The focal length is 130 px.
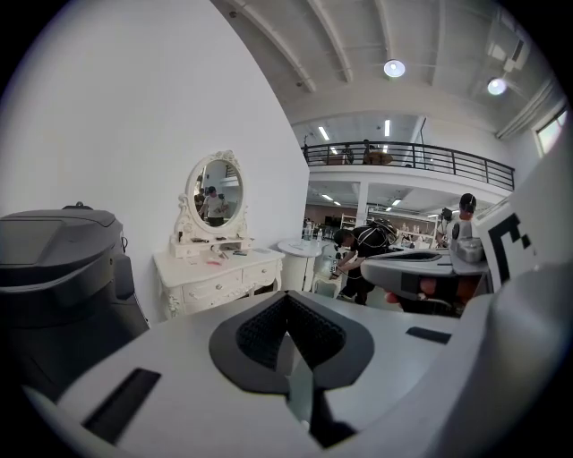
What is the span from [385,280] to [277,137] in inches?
72.22

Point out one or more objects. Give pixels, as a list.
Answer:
- balcony railing (412, 156)

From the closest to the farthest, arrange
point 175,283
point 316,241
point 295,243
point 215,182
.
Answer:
point 175,283 < point 215,182 < point 295,243 < point 316,241

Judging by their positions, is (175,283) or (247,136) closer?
(175,283)

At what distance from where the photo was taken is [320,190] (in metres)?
5.30

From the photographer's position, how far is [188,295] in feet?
1.82

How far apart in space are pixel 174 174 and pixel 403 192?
233.16 inches

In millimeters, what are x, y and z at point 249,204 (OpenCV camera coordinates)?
(-366, -229, 1328)

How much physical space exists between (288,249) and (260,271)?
0.56 metres

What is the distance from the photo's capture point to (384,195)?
14.219ft

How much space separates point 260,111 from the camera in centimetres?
118.0

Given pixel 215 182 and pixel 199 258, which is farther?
pixel 215 182

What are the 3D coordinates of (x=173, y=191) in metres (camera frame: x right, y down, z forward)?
(-0.751, -0.236, 0.736)

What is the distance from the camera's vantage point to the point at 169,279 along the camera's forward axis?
500mm

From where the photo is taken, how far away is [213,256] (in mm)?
895

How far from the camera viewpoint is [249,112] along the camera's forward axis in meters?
1.07

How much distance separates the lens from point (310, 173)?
424.7cm

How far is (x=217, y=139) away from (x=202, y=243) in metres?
0.82
